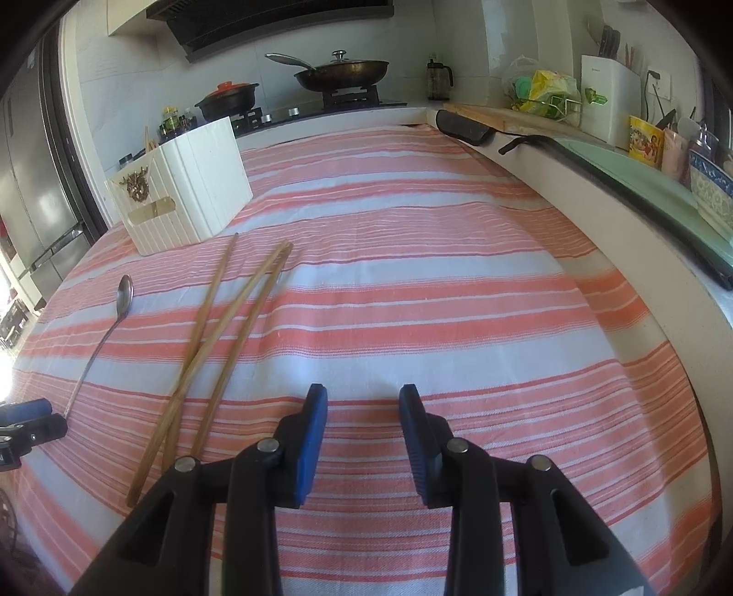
The point at (273, 444) is at a depth of 3 inches.
From the lens, the point at (172, 282) is about 9 inches away.
Of the point at (291, 135) and the point at (185, 186), the one farther from the camera is the point at (291, 135).
Of the two, the point at (216, 202) and the point at (364, 424), the farther is the point at (216, 202).
A straight line from the point at (172, 282) to the point at (185, 186) would be 4 inches long.
The distance separating the point at (216, 202) and the point at (364, 424) is roughly 11 inches.
The point at (208, 283) lies at roughly 8 inches from the camera.
